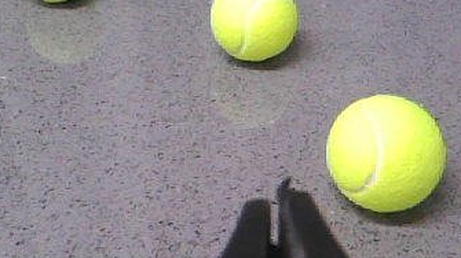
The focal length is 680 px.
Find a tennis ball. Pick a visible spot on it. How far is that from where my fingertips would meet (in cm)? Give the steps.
Where the fingertips would meet: at (284, 246), depth ~ 11.7 cm
Tennis ball: at (386, 144), depth ~ 36.6 cm
Ahead = object depth - fingertip depth = 36.6 - 11.7 = 24.9 cm
Right of the fingertips ~ 6.1 cm
Down from the fingertips ~ 1.3 cm
Distance = sqrt(ahead**2 + right**2 + down**2) = sqrt(24.9**2 + 6.1**2 + 1.3**2) = 25.7 cm
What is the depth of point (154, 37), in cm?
56.7
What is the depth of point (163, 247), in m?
0.37
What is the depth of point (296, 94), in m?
0.50
